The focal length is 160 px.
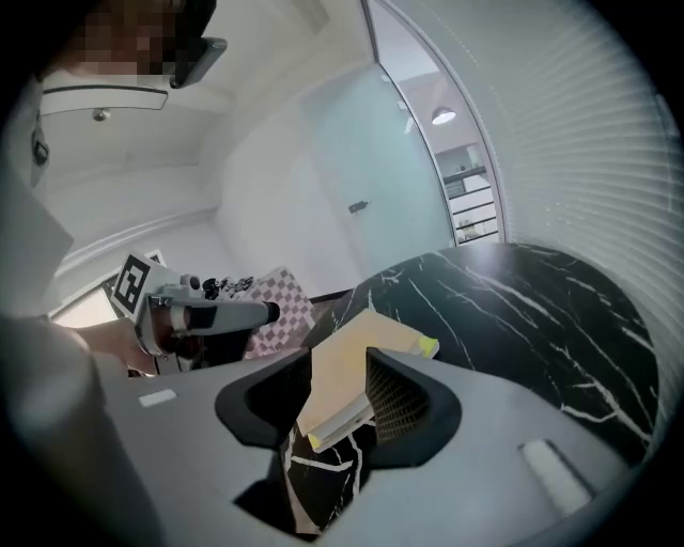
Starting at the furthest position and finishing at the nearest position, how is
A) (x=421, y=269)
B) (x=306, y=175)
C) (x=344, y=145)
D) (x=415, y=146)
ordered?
(x=306, y=175), (x=344, y=145), (x=415, y=146), (x=421, y=269)

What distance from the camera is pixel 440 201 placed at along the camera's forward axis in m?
1.317

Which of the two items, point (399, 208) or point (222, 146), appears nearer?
point (399, 208)

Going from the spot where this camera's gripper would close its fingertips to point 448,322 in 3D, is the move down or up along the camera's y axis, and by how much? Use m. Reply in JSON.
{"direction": "down", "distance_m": 0.054}

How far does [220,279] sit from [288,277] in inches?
65.64

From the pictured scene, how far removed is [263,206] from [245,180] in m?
0.471

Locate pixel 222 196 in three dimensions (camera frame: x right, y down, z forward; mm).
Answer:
(-1783, -1114, 1982)

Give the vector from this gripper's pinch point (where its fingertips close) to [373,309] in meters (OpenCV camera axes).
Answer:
(0.097, 0.059, 0.345)

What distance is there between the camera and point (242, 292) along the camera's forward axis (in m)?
1.199

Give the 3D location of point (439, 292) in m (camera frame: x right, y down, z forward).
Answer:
(0.255, 0.057, 0.383)

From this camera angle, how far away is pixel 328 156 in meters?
1.400

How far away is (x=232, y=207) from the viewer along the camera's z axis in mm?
2009

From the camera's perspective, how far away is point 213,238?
2.255 meters

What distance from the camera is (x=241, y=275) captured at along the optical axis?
250.4cm

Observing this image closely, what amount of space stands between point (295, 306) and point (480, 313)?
1356 mm

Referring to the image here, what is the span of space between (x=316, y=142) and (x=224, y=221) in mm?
1839

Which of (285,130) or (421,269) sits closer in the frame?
(421,269)

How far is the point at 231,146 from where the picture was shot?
163.2 cm

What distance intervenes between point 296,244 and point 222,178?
5.124ft

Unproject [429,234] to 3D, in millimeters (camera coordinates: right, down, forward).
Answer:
(861, -354, 1470)

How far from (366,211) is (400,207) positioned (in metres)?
0.332

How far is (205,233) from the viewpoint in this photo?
2.151 m

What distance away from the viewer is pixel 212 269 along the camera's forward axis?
2.153 meters

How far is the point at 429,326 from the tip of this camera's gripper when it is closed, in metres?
0.286

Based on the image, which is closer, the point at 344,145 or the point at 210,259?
the point at 344,145

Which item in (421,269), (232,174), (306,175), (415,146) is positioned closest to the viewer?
(421,269)

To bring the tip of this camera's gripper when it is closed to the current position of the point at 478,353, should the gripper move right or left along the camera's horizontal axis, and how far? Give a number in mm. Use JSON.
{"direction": "right", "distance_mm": 232}
